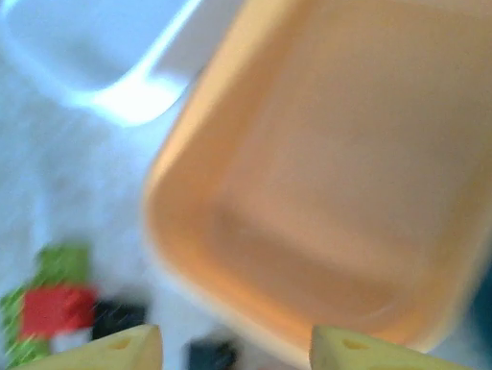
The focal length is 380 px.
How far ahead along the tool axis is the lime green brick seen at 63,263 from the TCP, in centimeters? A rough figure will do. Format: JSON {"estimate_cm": 16}
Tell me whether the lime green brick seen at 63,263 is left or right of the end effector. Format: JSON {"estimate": "left"}
